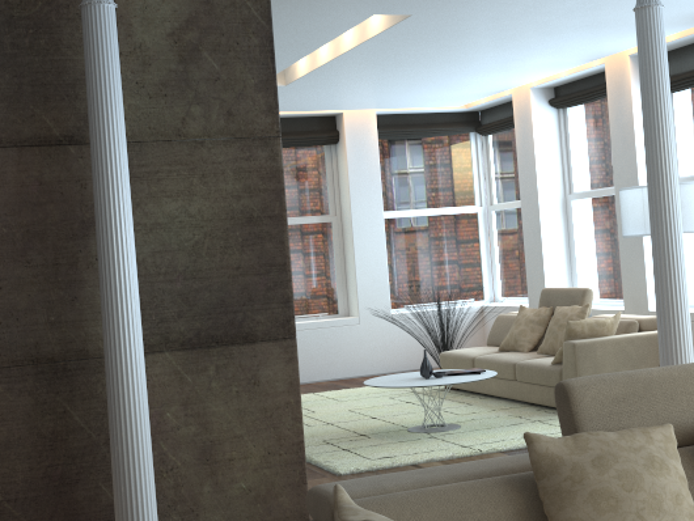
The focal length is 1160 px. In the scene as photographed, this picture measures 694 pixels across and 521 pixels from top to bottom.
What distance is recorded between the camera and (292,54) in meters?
9.11

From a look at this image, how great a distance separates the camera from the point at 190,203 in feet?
18.4

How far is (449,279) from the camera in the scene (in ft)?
45.5

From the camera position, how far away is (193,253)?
562 centimetres

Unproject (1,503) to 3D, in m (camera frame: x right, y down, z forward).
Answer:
(-1.56, 1.10, 5.30)

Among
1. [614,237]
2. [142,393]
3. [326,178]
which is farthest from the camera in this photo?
[326,178]

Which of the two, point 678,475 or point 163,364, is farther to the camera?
point 163,364

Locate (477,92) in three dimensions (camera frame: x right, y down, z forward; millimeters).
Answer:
(1376, -1778, 12217)

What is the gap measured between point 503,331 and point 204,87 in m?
6.17

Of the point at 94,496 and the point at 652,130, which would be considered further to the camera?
the point at 652,130

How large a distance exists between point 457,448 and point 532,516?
4524 millimetres

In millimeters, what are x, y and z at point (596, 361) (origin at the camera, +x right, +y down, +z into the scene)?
(1931, 785, 8972)

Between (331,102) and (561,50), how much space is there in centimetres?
304

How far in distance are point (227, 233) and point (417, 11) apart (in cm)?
284

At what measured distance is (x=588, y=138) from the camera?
11.9 m

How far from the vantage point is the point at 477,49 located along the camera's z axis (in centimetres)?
951

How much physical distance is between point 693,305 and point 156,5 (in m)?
6.47

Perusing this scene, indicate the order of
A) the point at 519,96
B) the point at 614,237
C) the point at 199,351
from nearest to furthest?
the point at 199,351 → the point at 614,237 → the point at 519,96

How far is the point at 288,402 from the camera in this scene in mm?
5762

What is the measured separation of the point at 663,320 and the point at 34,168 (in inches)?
131

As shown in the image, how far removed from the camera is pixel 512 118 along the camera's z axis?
1303 cm

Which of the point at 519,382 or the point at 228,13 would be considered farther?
the point at 519,382

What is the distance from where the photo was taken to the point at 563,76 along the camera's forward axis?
37.9 ft
